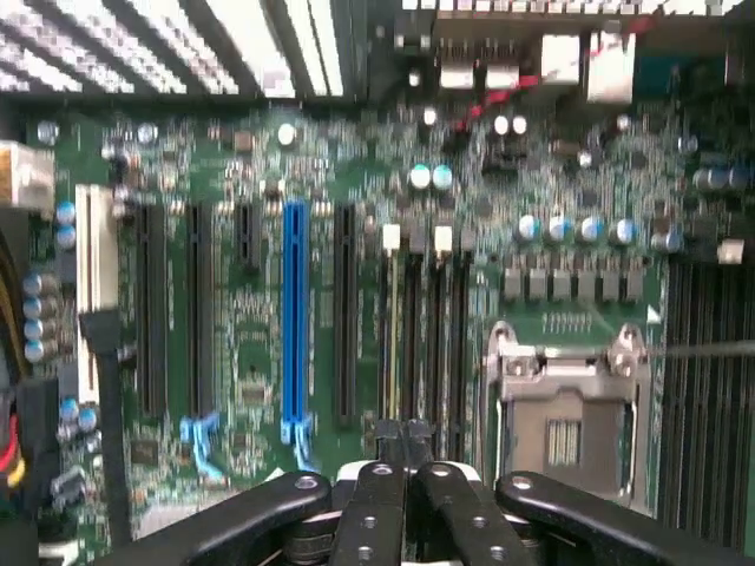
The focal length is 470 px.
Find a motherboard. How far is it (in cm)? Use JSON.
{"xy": [319, 276], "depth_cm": 19.9}
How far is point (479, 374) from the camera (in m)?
0.200
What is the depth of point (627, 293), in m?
0.195
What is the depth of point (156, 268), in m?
0.193
